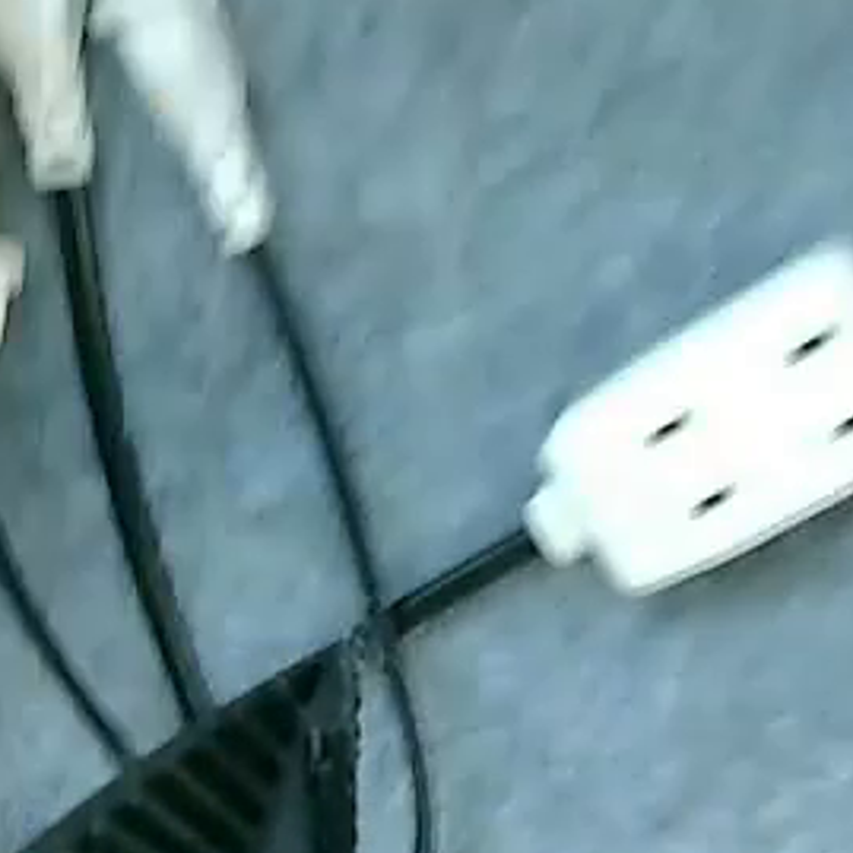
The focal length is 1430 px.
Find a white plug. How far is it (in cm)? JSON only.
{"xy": [791, 397], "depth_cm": 20.7}
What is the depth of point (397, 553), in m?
0.232
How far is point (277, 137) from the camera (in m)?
0.223
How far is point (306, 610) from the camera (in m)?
0.237
